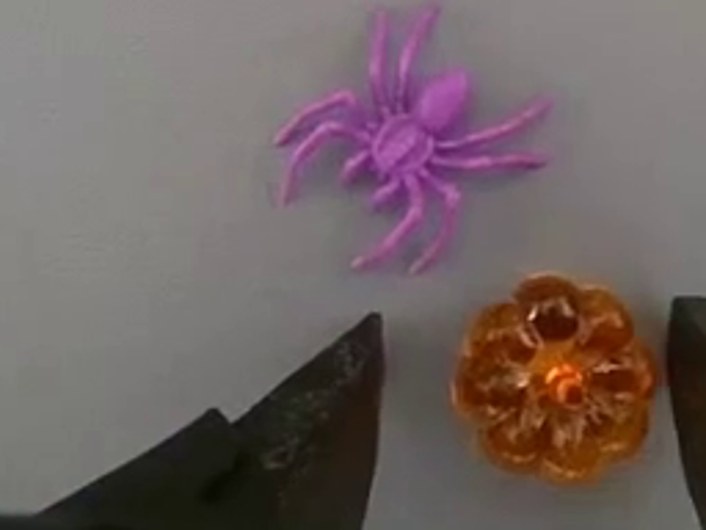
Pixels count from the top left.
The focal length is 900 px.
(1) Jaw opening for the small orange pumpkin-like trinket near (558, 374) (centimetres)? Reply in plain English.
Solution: The physical width of the small orange pumpkin-like trinket near (558, 374) comes out to 2.1cm.
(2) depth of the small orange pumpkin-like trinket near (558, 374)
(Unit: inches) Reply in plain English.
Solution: The camera sees the small orange pumpkin-like trinket near (558, 374) at a depth of 3.9in.
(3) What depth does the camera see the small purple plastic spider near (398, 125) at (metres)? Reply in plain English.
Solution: The estimated depth of the small purple plastic spider near (398, 125) from the camera is 0.108m.
